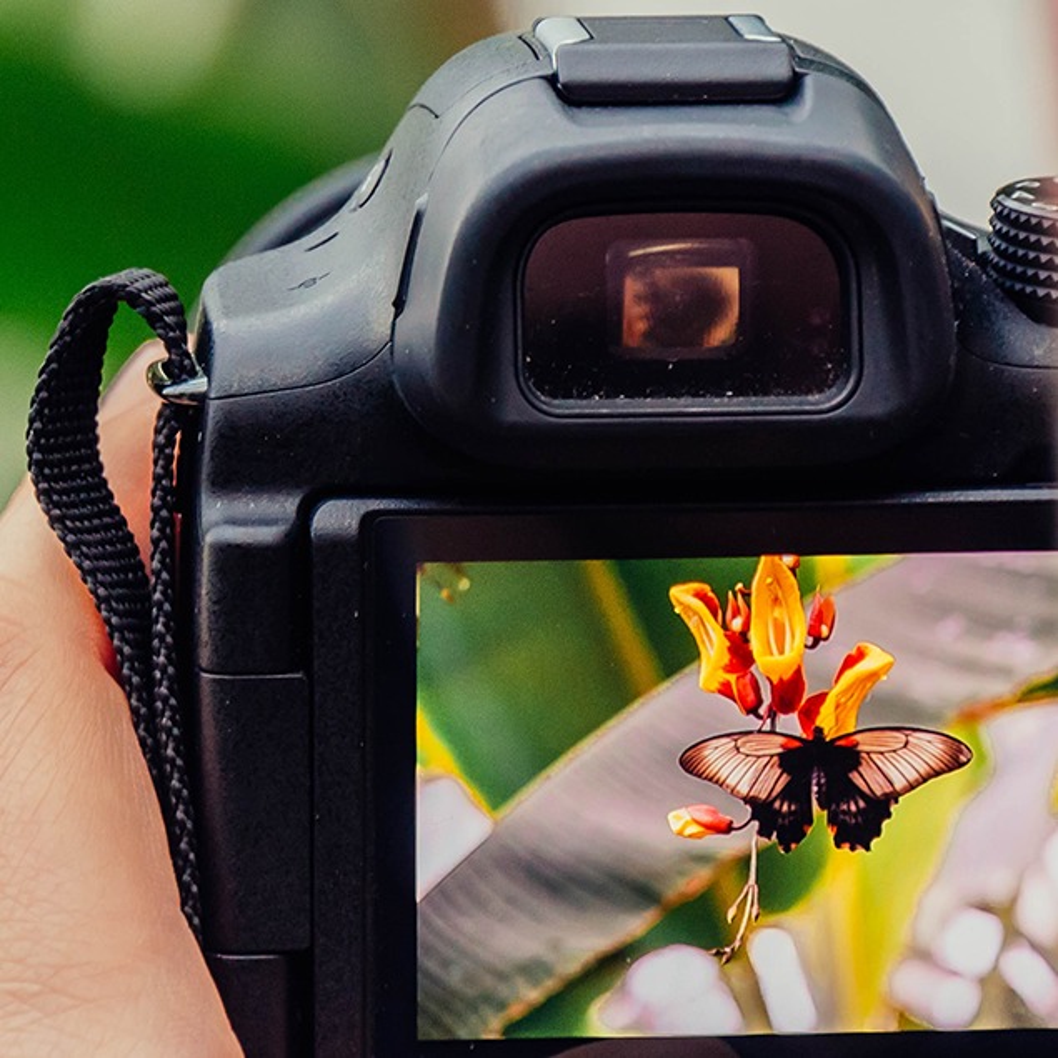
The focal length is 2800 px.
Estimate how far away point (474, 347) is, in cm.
29.4
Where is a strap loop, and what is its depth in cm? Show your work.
Location: (112, 533)
Edge pixels: (92, 284), (197, 933)
Apparent size = √((197 − 92)² + (933 − 284)²) = 657 px
Physical size ≈ 7.5 cm
Distance from the camera = focal length × physical size / apparent size = 2800 × 7.5 / 657 = 32.0 cm
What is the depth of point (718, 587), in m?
0.302
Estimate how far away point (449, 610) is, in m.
0.302
